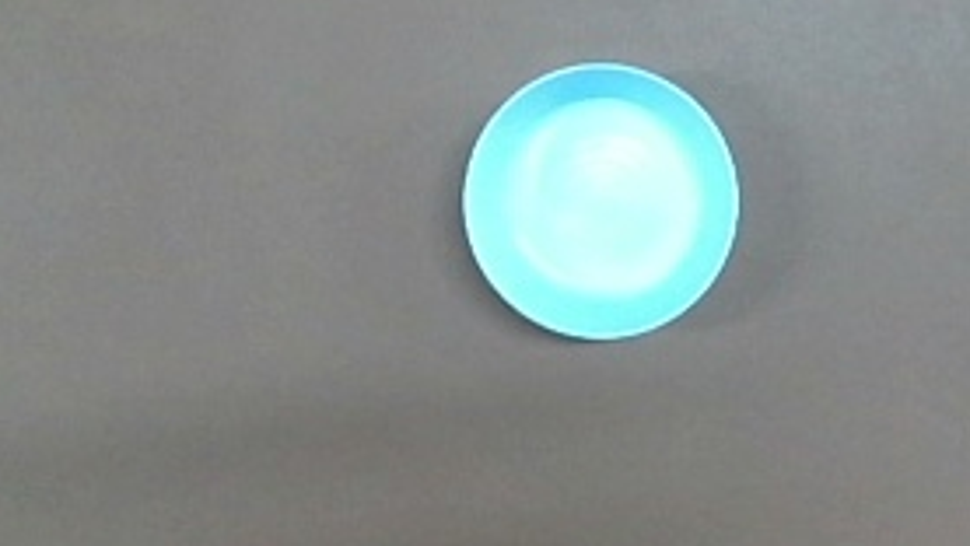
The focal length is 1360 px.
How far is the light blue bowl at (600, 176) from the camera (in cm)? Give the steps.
Physical size: about 12.2 cm
Edges: (463, 201), (737, 201)
Size in the image = 737 - 463 = 274 px
Distance from the camera = focal length * physical size / size in the image = 1360 * 12.2 / 274 = 60.6 cm
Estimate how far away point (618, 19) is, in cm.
62.6
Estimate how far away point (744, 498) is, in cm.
65.6
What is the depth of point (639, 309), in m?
0.619
